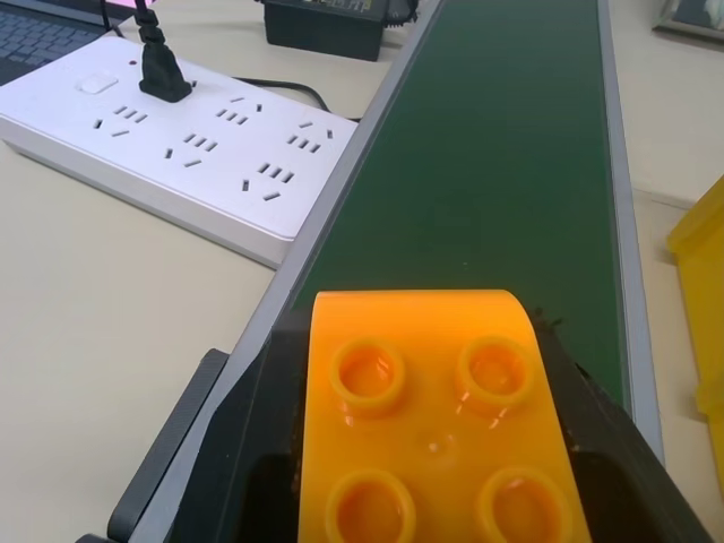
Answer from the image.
[request] Let me know the depth of the orange-yellow studded block at x=436, y=429.
[reply] about 2.4 inches
[request] Let me know the depth of the spot at x=625, y=190.
[reply] about 6.3 inches
[request] Let me know the depth of the spot at x=465, y=342.
[reply] about 2.7 inches
